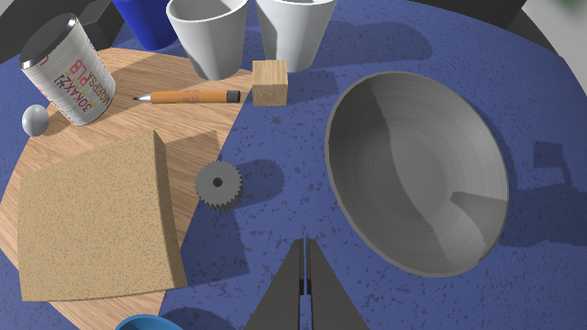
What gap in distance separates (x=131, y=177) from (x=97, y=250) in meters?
0.065

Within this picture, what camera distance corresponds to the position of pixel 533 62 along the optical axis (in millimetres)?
379

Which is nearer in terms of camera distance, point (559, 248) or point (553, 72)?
point (559, 248)

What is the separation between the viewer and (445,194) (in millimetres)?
219

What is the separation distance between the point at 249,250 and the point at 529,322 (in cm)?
33.9

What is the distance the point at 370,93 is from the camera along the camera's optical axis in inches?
8.76

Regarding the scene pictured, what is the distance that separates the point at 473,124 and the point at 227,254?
267mm

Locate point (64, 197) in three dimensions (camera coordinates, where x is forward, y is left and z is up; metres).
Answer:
(0.159, 0.200, -0.029)

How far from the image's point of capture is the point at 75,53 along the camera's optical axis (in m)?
0.156

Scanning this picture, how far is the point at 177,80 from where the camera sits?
0.823 feet

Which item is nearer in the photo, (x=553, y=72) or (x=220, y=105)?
(x=220, y=105)

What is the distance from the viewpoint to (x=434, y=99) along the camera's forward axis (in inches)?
9.12

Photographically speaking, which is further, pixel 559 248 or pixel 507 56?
pixel 507 56

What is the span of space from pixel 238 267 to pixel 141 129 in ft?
0.537

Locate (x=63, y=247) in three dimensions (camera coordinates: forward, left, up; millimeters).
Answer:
(143, 190, -68)

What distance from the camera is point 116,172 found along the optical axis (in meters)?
0.173

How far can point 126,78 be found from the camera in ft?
0.816
